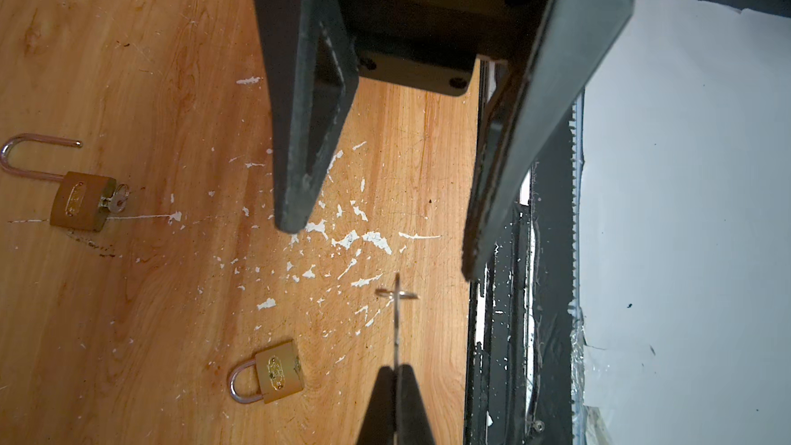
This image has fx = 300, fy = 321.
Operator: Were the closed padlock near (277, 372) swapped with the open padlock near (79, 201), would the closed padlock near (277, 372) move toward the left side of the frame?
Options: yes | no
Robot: yes
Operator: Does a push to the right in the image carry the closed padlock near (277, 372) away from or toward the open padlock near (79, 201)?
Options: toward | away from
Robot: away from
